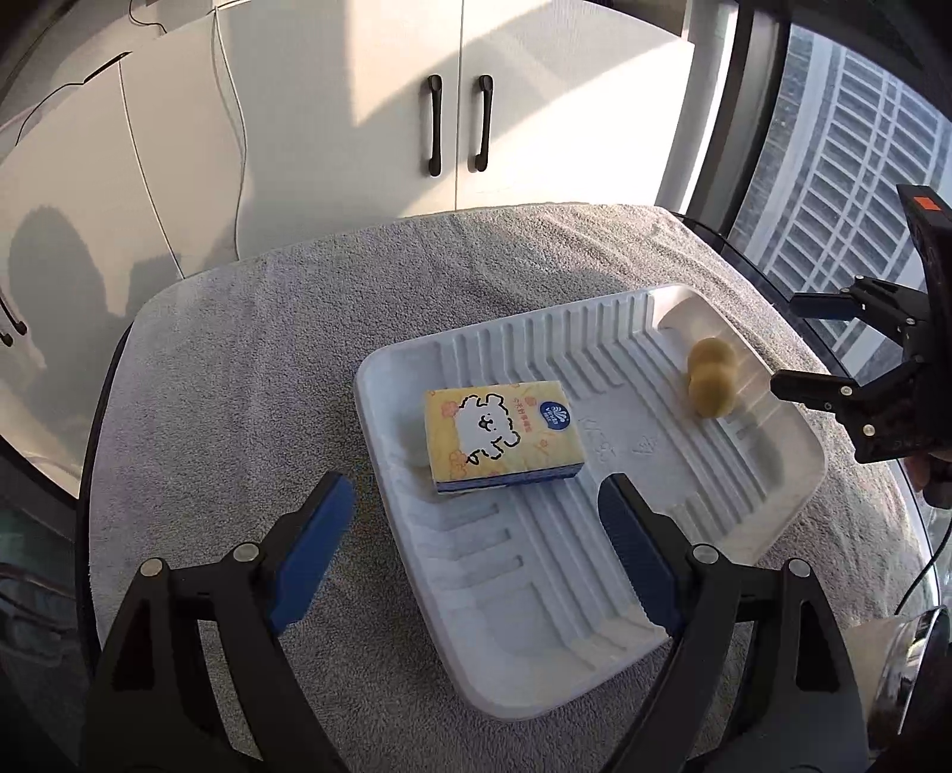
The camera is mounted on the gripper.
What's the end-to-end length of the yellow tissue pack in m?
0.074 m
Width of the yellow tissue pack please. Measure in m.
0.052 m
